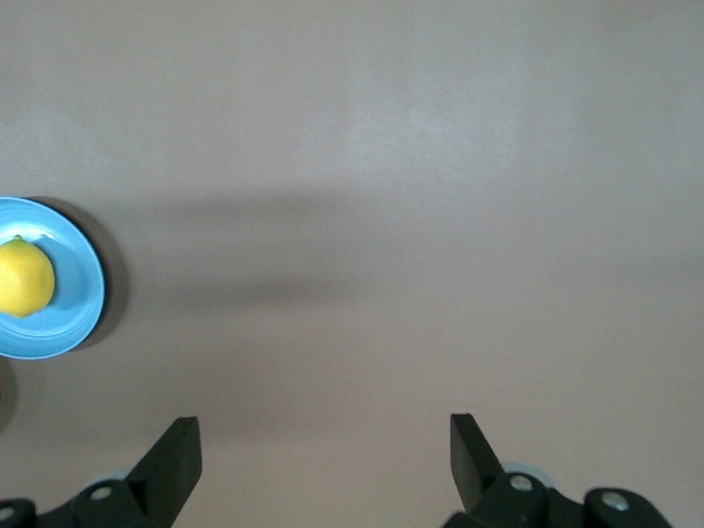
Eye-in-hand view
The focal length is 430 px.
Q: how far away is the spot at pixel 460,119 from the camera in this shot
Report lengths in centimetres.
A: 49.1
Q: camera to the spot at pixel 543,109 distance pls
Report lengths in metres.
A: 0.491
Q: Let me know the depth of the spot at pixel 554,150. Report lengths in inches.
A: 19.7
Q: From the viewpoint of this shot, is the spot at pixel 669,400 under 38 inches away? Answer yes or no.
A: Yes
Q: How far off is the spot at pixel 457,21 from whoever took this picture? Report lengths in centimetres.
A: 46.8
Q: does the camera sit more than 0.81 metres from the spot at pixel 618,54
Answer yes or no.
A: No
